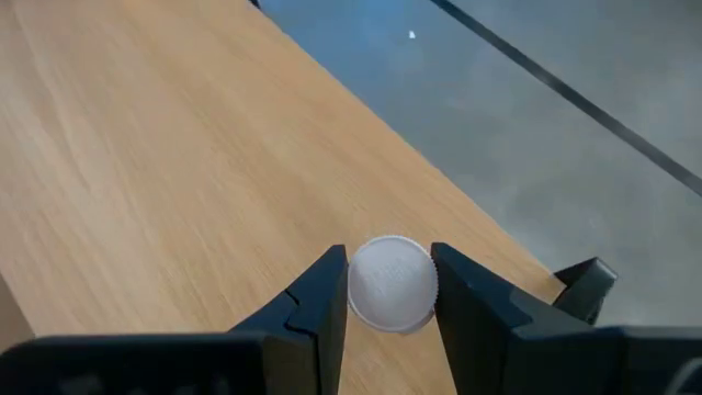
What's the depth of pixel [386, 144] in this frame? Roughly 7.9 inches.
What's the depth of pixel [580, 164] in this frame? Roughly 54.2 inches.
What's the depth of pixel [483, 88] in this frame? Roughly 59.3 inches.
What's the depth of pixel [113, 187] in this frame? Roughly 7.0 inches.
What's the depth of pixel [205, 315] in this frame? Roughly 6.3 inches.
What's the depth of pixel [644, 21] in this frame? Roughly 67.9 inches.
